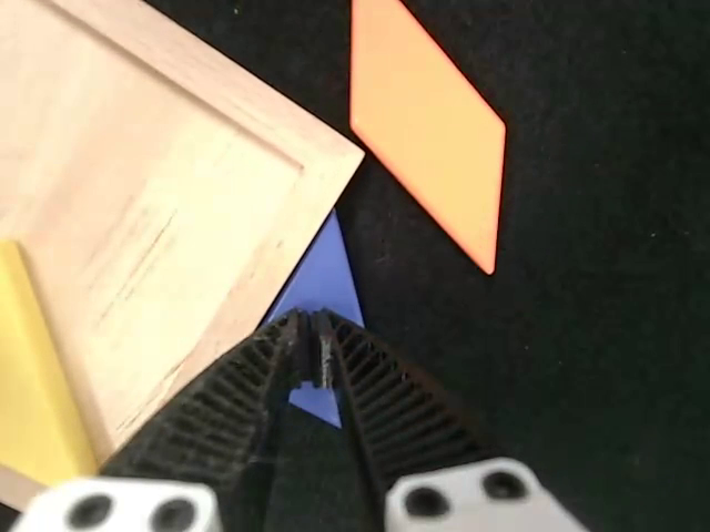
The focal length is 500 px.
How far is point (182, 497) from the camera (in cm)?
7.3
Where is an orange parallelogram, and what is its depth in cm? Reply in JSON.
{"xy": [427, 124], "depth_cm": 12.2}
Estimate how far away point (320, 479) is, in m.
0.143
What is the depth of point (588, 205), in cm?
12.8
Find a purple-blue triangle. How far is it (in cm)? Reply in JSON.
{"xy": [322, 283], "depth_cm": 12.9}
